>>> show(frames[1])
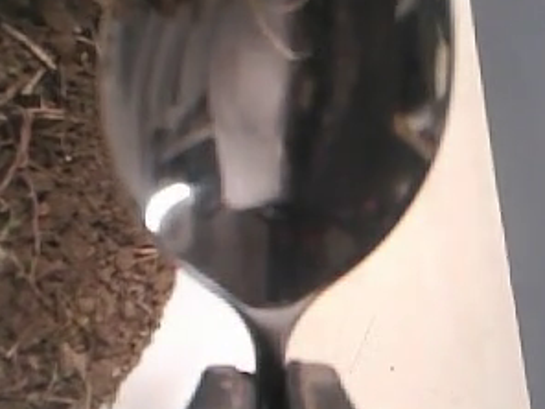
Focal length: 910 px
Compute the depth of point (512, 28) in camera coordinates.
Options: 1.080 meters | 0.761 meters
0.761 meters
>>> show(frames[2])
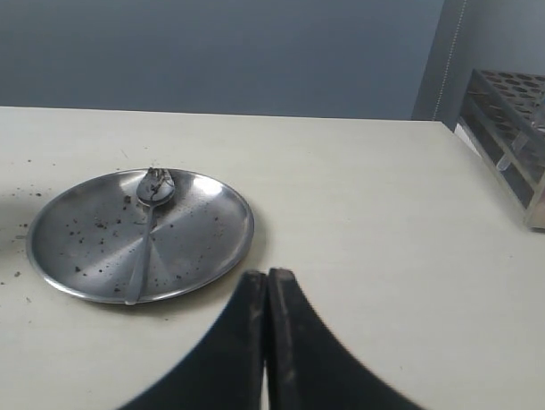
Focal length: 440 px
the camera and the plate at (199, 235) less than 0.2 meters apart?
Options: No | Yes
No
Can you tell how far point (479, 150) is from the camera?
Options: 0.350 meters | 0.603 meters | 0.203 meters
0.603 meters
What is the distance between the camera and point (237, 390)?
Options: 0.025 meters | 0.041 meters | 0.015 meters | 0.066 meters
0.066 meters
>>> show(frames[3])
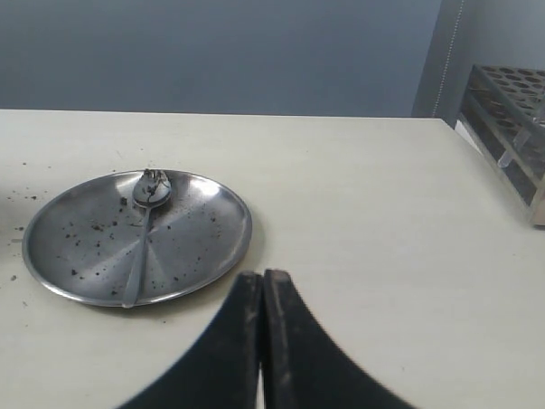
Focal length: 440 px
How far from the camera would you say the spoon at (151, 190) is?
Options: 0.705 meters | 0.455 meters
0.455 meters
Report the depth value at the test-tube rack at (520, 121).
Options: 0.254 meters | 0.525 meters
0.525 meters
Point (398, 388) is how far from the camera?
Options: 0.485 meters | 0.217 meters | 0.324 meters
0.324 meters
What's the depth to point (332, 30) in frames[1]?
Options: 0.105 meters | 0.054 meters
0.105 meters
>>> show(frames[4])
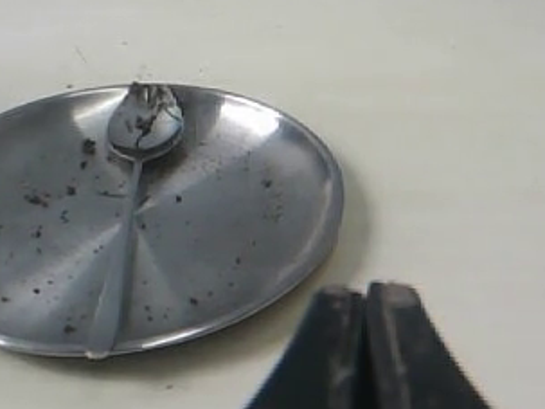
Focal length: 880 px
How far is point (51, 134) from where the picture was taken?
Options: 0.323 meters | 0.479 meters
0.479 meters
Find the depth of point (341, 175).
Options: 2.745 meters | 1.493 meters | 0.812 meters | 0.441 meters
0.441 meters
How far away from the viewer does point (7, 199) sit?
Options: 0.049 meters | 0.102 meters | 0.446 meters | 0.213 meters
0.446 meters
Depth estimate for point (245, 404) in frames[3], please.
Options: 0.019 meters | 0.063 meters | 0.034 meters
0.063 meters
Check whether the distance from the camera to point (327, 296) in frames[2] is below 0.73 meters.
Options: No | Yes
Yes
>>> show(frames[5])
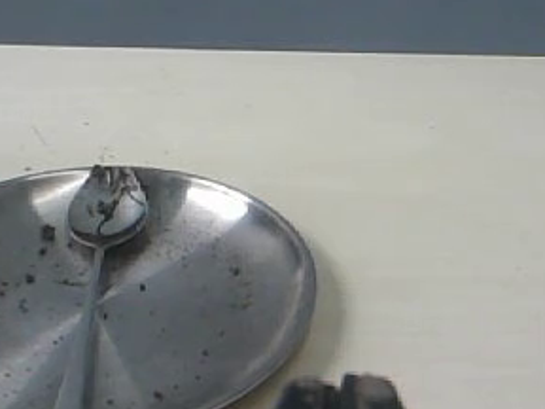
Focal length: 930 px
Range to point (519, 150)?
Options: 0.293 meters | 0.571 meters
0.571 meters
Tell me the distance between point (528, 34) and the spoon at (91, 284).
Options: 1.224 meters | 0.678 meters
0.678 meters
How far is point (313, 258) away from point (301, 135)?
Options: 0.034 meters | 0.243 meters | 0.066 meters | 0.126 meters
0.126 meters
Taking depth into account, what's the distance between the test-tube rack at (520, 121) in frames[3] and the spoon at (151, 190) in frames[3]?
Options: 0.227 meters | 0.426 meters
0.426 meters
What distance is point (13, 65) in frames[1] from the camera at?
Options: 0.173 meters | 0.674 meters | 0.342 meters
0.173 meters
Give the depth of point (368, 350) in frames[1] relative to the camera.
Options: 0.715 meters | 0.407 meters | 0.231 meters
0.407 meters
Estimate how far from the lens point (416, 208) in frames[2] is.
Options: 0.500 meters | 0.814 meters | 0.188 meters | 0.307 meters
0.500 meters
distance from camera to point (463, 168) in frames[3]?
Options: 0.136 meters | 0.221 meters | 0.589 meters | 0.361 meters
0.589 meters
